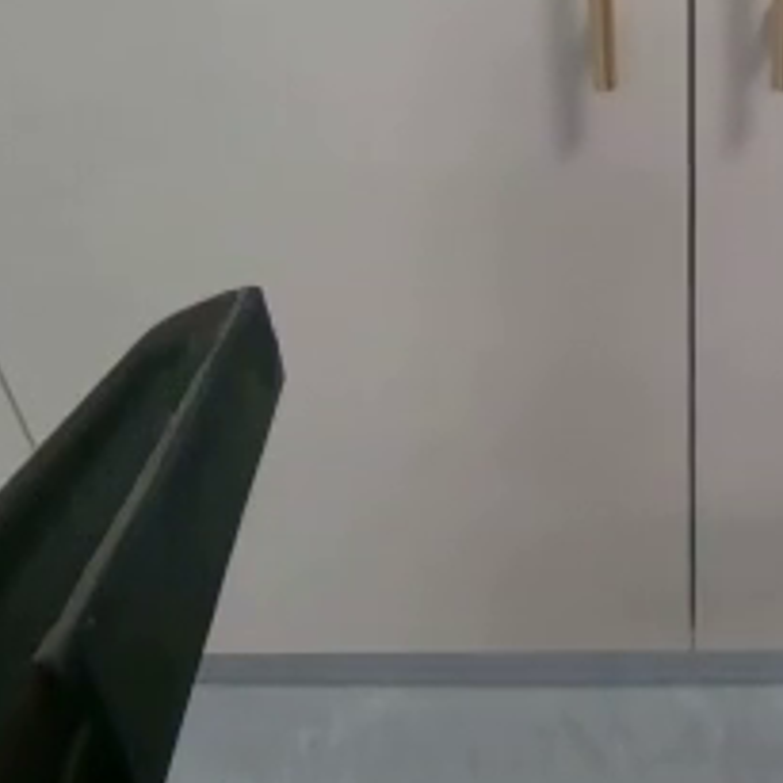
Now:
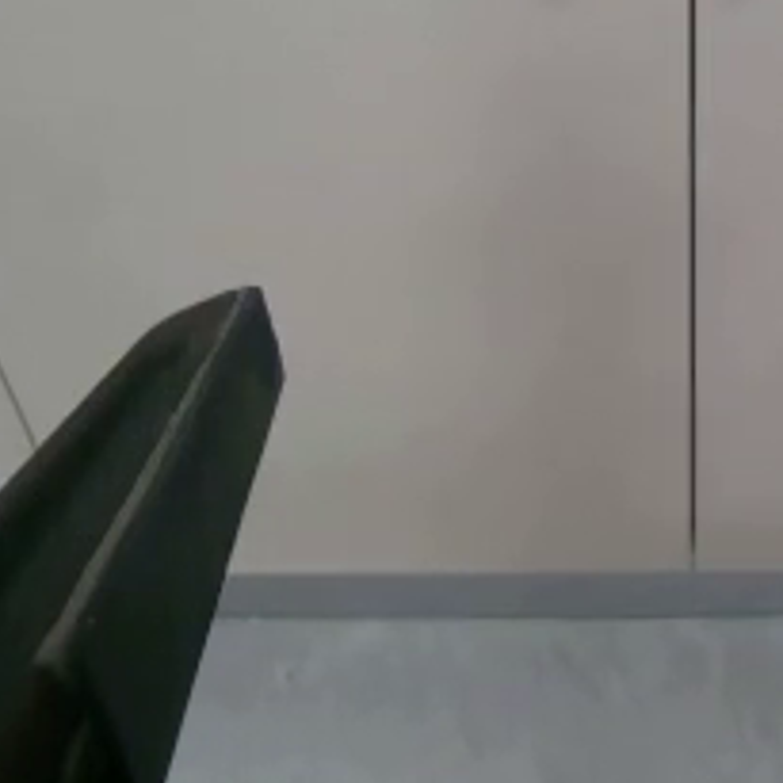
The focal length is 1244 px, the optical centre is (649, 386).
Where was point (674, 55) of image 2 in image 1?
[674, 205]
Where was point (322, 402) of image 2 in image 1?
[347, 503]
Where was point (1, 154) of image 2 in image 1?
[53, 290]
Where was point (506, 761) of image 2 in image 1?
out of view
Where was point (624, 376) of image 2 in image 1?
[629, 480]
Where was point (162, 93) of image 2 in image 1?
[202, 238]
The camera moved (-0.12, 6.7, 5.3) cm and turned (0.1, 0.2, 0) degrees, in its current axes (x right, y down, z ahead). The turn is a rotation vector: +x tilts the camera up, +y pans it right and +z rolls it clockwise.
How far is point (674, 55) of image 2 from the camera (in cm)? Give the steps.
In image 1: (674, 205)
Lens distortion: small
Corrected for the turn = (674, 205) rotated by (-0.1, -0.2, 0) degrees = (670, 207)
Shift in y = 207 − 55 = 152 px
Pixels from centre = 207 − 386 = -179 px
Depth = (focal length × move down − pixels from centre × move ahead) / shift = (1244 × 6.7 − (-179) × 5.3) / 152 = (8334.8 − (-948.7)) / 152 = 9283.5 / 152 = 61.1 cm
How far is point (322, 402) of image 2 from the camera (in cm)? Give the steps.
In image 1: (347, 503)
Lens distortion: small
Corrected for the turn = (347, 503) rotated by (-0.1, -0.2, 0) degrees = (342, 505)
Shift in y = 505 − 402 = 103 px
Pixels from centre = 505 − 386 = 119 px
Depth = (focal length × move down − pixels from centre × move ahead) / shift = (1244 × 6.7 − 119 × 5.3) / 103 = (8334.8 − 630.7) / 103 = 7704.1 / 103 = 74.8 cm
